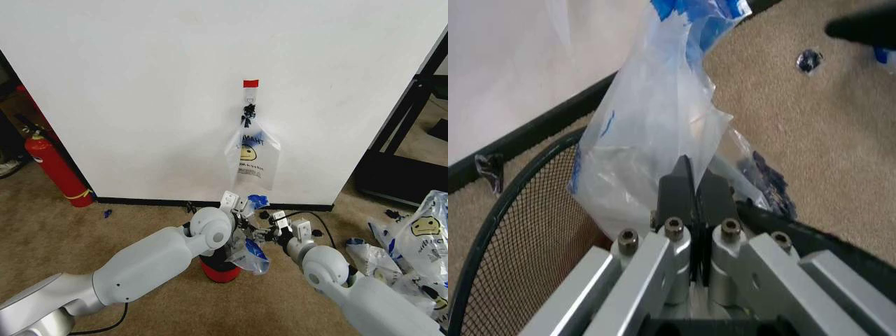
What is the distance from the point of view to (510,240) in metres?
0.415

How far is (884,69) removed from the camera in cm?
50.9

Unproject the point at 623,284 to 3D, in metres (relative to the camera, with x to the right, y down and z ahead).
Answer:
(-0.014, 0.025, 0.067)

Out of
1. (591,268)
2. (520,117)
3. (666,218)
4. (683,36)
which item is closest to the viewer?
(591,268)

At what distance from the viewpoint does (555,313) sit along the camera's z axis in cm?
6.2

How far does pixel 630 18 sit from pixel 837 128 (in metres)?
0.450

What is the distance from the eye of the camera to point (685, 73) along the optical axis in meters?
0.156

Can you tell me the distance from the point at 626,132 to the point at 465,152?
398mm

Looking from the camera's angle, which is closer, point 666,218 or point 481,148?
point 666,218

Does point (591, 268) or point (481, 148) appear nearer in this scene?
point (591, 268)

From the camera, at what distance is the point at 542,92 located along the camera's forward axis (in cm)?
38.9

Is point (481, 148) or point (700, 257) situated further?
point (481, 148)

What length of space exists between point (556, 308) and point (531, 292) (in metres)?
0.420

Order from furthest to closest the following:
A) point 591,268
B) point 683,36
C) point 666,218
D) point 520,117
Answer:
point 520,117
point 683,36
point 666,218
point 591,268

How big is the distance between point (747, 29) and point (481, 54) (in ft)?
1.684

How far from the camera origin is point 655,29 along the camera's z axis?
17.2 centimetres

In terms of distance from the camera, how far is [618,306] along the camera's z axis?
6.1 centimetres

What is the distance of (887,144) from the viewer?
46.7cm

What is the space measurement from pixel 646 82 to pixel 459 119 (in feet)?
1.159

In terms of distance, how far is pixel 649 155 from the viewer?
152 mm

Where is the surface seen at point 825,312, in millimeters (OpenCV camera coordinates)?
(39, 27, 57)

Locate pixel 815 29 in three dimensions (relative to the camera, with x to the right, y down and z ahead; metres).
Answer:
(0.347, -0.254, 0.537)
